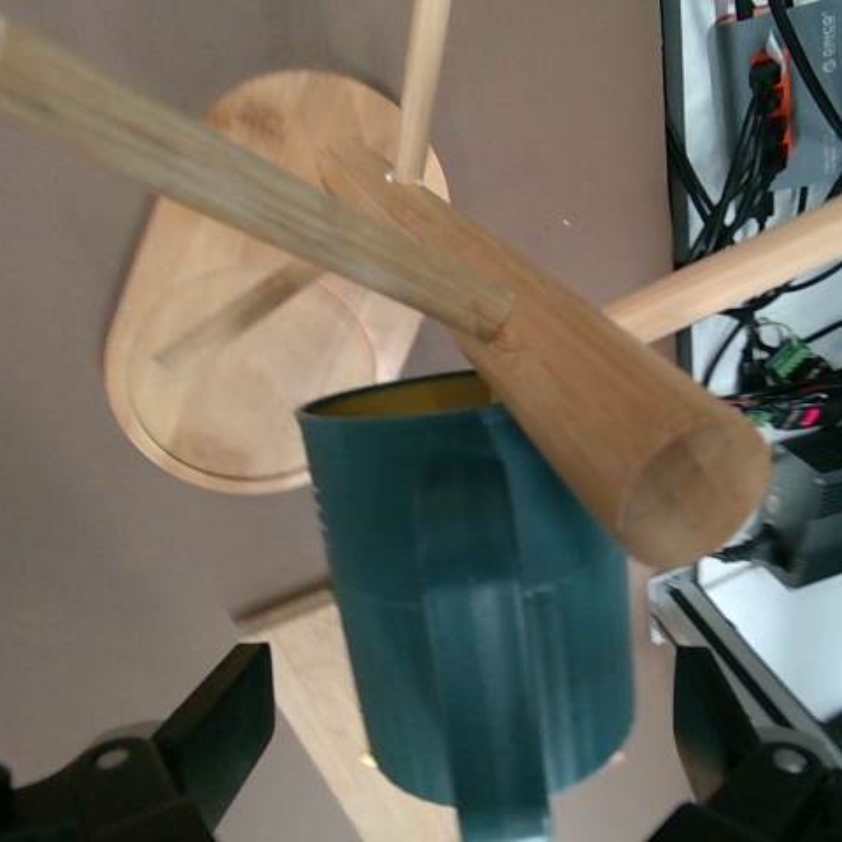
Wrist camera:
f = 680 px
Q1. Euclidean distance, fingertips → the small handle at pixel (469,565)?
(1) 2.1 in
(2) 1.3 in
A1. 1

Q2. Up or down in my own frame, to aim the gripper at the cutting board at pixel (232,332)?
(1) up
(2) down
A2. 1

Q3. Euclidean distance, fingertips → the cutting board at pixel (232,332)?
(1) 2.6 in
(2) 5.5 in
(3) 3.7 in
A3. 2

